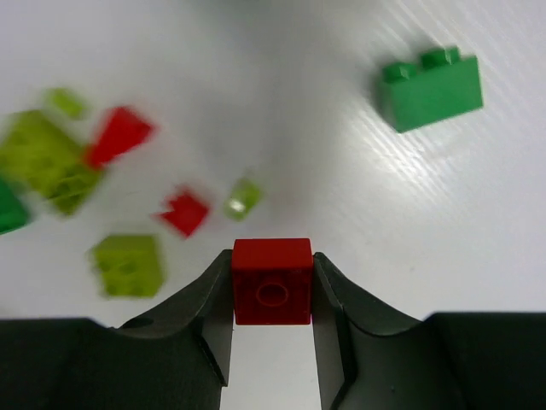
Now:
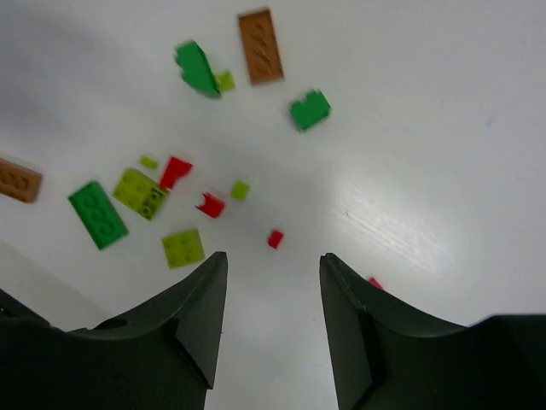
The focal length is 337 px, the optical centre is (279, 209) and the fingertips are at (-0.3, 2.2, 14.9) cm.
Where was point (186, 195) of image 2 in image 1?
[140, 178]
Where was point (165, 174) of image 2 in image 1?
[102, 141]
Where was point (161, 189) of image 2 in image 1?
[92, 166]
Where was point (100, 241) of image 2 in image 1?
out of view
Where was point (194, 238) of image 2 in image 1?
[146, 262]
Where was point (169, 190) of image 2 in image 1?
[106, 166]
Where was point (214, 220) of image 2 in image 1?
[184, 239]
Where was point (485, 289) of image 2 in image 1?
out of view
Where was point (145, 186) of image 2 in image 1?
[60, 160]
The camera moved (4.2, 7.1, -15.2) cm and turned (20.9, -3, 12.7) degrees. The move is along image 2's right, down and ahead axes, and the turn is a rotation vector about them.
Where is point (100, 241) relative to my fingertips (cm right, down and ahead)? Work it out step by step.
In image 1: out of view, so can't triangulate
Estimated depth ≈ 33.7 cm
Right of the camera ≈ -18.1 cm
Down from the camera ≈ 3.2 cm
Offset = (right, down, depth) - fingertips = (-18.1, 3.2, 33.7) - (-0.3, 2.2, 14.9) = (-17.8, 1.0, 18.8) cm
Between the fingers? no
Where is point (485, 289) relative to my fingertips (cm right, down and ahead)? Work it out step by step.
In image 1: out of view, so can't triangulate
Estimated depth ≈ 31.2 cm
Right of the camera ≈ 19.4 cm
Down from the camera ≈ 7.5 cm
Offset = (right, down, depth) - fingertips = (19.4, 7.5, 31.2) - (-0.3, 2.2, 14.9) = (19.7, 5.3, 16.3) cm
Between the fingers? no
